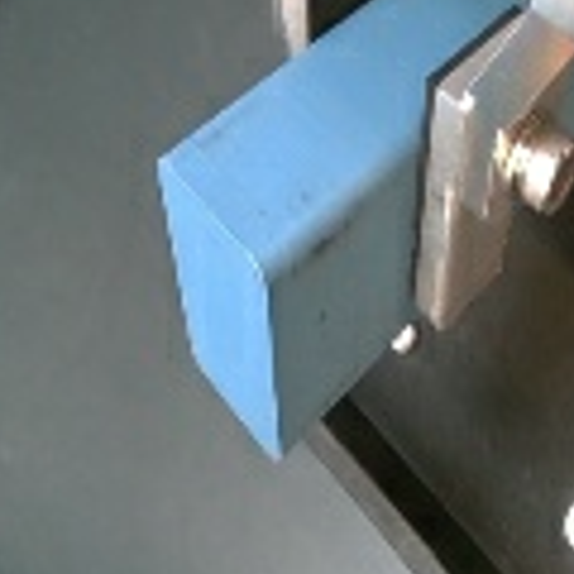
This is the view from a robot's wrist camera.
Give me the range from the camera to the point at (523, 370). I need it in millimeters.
232 millimeters, roughly.
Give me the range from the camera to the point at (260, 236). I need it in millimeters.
115 millimeters, roughly.
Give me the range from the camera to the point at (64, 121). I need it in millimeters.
363 millimeters, roughly.
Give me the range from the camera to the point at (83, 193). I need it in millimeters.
349 millimeters, roughly.
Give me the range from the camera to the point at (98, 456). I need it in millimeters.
319 millimeters, roughly.
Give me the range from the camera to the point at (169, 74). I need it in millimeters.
336 millimeters, roughly.
